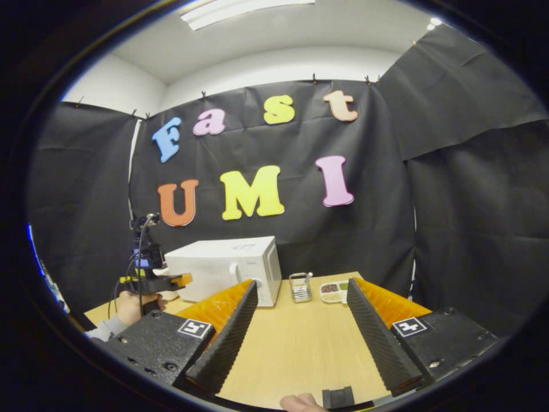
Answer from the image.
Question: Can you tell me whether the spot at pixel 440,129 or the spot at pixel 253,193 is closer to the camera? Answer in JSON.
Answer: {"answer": "spot at pixel 440,129"}

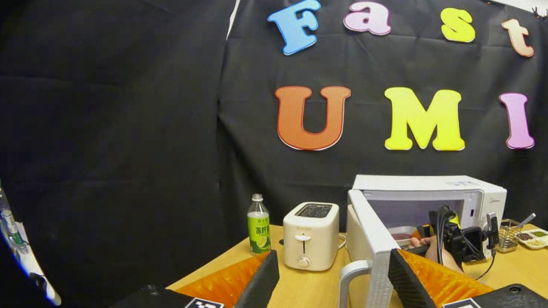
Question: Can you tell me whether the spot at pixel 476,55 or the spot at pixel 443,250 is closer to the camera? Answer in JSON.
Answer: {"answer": "spot at pixel 443,250"}

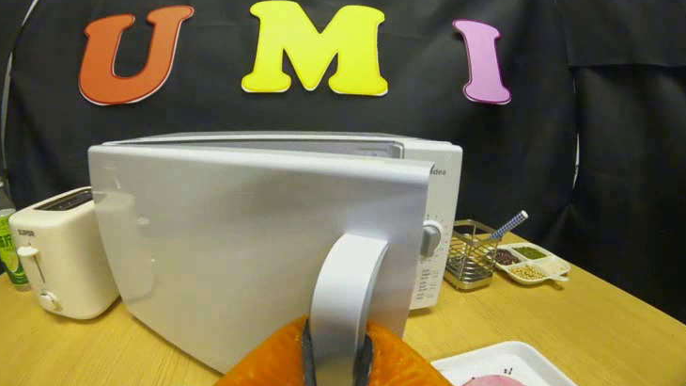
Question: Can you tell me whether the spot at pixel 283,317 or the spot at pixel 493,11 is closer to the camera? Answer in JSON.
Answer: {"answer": "spot at pixel 283,317"}

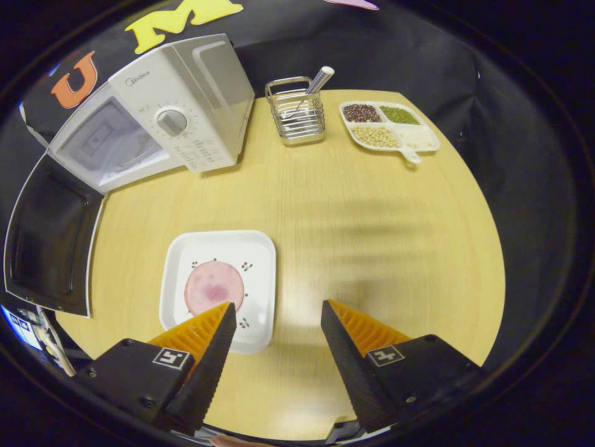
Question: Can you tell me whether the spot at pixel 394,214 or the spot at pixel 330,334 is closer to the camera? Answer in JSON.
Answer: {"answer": "spot at pixel 330,334"}

